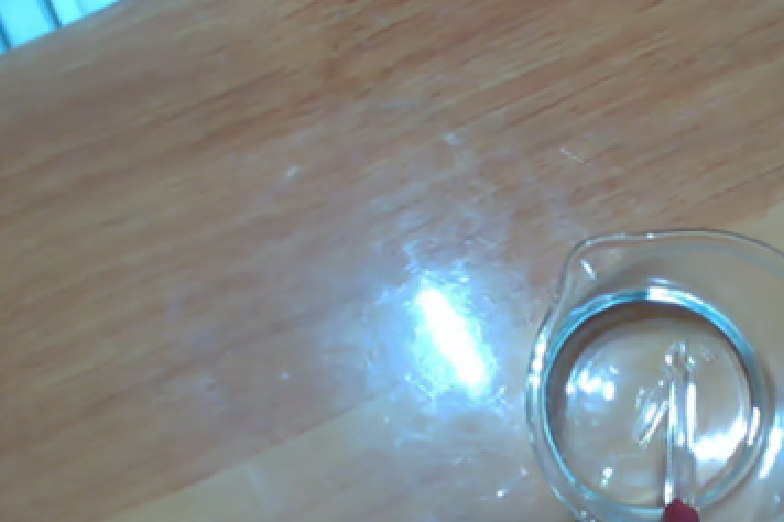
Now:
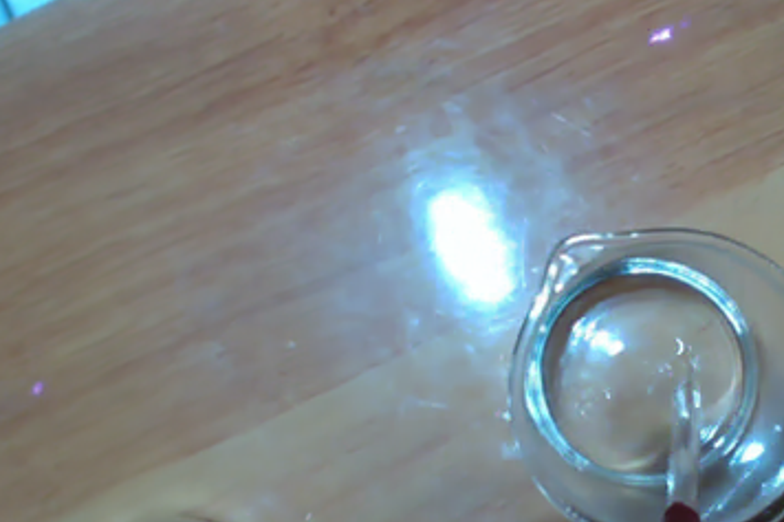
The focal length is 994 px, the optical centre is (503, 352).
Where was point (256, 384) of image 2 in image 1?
[247, 417]
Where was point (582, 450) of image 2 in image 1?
[586, 482]
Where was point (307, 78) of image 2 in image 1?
[308, 109]
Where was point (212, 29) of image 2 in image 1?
[213, 61]
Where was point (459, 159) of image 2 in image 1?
[461, 191]
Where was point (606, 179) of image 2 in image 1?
[609, 211]
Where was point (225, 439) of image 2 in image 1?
[213, 475]
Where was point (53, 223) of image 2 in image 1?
[42, 251]
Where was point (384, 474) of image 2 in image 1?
[379, 512]
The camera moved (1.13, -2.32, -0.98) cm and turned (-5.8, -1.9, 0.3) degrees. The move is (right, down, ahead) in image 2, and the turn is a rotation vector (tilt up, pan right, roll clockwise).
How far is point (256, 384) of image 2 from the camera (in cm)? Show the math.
In image 1: (247, 417)
Lens distortion: small
With the camera's turn undone = (247, 417) rotated by (5.8, 1.9, -0.3) degrees = (282, 317)
Disparity in y = 317 - 384 = -67 px
Pixels from centre = 317 - 352 = -35 px
Depth = (focal length × move down - pixels from centre × move ahead) / disparity = (994 × (-2.32) - (-35) × (-0.98)) / (-67) = (-2306.08 - 34.3) / (-67) = -2340.38 / (-67) = 34.9 cm
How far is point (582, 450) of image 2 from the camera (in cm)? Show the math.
In image 1: (586, 482)
Lens distortion: small
With the camera's turn undone = (586, 482) rotated by (5.8, 1.9, -0.3) degrees = (619, 380)
Disparity in y = 380 - 450 = -70 px
Pixels from centre = 380 - 352 = 28 px
Depth = (focal length × move down - pixels from centre × move ahead) / disparity = (994 × (-2.32) - 28 × (-0.98)) / (-70) = (-2306.08 - (-27.44)) / (-70) = -2278.64 / (-70) = 32.6 cm
